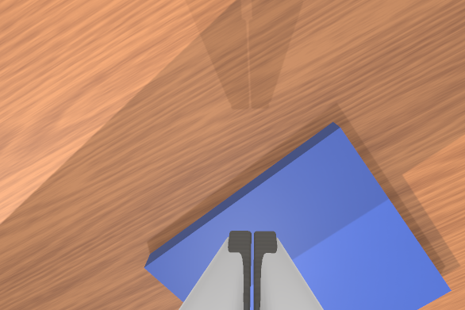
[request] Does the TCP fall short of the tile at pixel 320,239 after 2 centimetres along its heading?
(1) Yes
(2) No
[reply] 1
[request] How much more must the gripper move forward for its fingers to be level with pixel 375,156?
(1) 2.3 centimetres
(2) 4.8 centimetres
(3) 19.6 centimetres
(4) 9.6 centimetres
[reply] 2
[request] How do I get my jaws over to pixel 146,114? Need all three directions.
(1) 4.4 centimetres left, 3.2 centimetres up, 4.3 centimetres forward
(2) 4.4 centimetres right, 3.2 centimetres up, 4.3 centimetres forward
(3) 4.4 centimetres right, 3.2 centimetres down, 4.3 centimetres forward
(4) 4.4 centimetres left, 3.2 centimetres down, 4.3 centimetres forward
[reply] 1
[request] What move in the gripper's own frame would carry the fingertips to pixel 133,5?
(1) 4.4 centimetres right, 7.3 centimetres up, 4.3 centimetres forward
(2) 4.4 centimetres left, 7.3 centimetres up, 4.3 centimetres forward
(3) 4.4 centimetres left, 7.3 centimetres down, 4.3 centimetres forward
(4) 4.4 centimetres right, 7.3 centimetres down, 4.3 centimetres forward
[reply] 2
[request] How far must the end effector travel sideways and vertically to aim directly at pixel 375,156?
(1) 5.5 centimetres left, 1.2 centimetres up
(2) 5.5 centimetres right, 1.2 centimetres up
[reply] 2
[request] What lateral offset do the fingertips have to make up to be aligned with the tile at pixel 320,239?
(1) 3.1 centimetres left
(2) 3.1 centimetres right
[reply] 2
